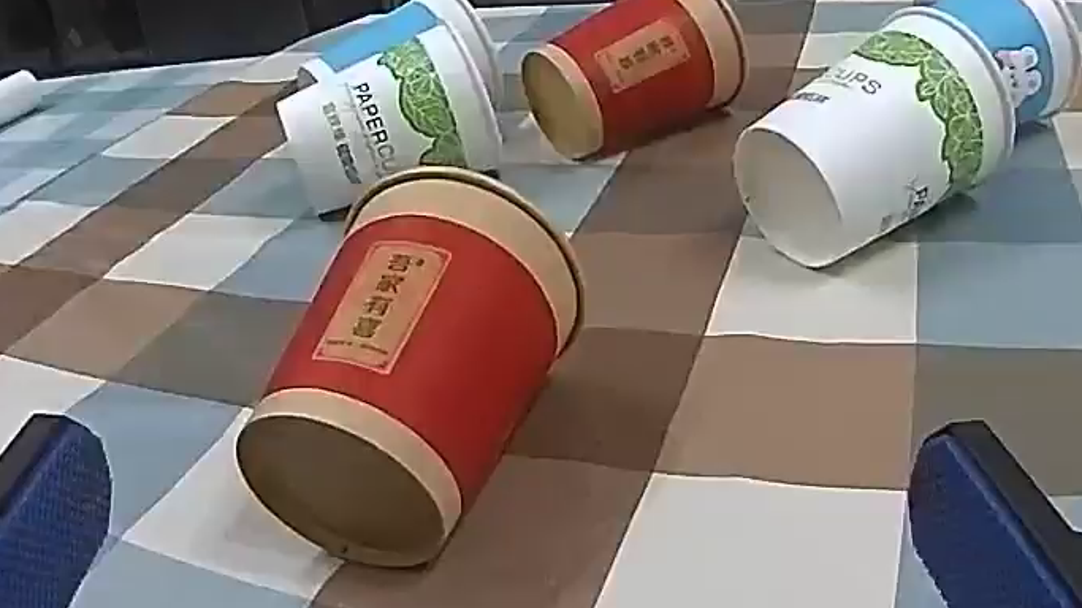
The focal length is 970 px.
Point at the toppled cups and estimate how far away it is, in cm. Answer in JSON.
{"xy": [419, 353], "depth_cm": 21.5}
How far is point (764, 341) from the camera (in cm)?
28.6
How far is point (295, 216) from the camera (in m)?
0.432
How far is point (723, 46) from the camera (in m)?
0.432
